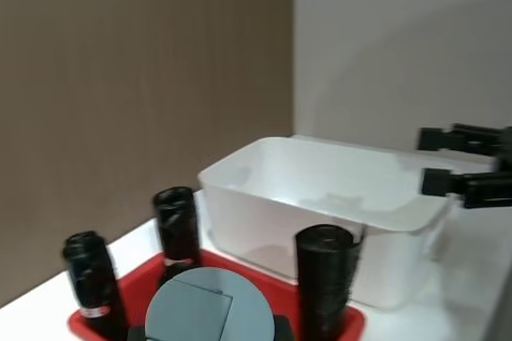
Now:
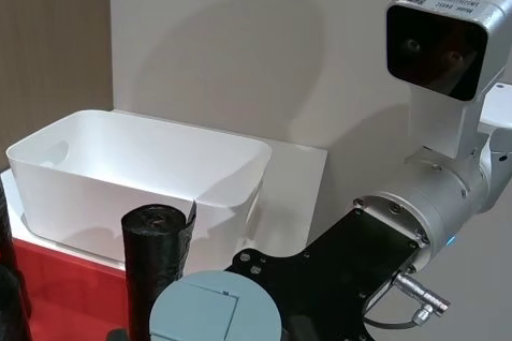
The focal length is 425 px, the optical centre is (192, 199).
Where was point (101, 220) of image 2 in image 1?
[277, 239]
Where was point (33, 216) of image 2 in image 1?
[219, 231]
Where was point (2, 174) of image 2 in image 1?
[194, 194]
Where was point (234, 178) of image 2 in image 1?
[417, 203]
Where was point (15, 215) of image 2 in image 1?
[203, 229]
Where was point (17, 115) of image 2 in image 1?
[208, 143]
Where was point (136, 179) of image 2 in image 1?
[313, 202]
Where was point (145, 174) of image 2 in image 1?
[322, 197]
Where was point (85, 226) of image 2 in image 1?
[262, 243]
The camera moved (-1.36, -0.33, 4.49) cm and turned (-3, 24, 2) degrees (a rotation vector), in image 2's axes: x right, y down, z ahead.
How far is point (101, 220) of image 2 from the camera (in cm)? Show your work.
Match in image 1: (277, 239)
Lens distortion: small
Without the rotation = (277, 239) rotated by (3, -24, -2) degrees = (97, 217)
Disparity in x = 97 - 101 = -4 px, too small to triangulate
Depth ≈ 49.0 cm
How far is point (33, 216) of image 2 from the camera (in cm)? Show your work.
Match in image 1: (219, 231)
Lens distortion: small
Without the rotation = (219, 231) rotated by (3, -24, -2) degrees = (35, 212)
Disparity in y = 212 - 216 = -4 px, too small to triangulate
Depth ≈ 53.2 cm
